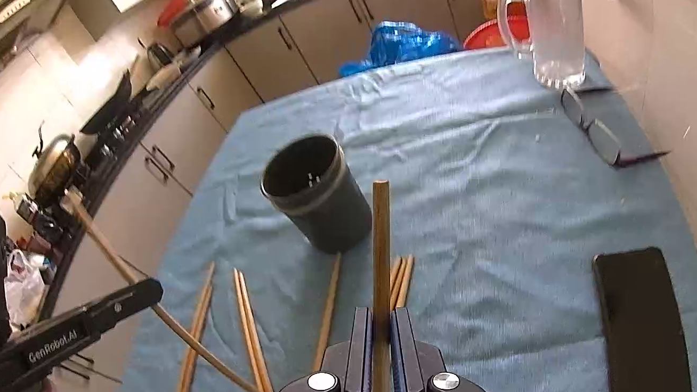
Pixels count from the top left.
- Is the dark round utensil holder at pixel column 317, row 194 on the right-hand or left-hand side of the black phone in this picture?
- left
- To get to the dark round utensil holder at pixel column 317, row 194, does the black phone need to travel up or down in the frame?
- up
- Quick one: the dark round utensil holder at pixel column 317, row 194 wider than 0.2 m? (yes/no)
- no
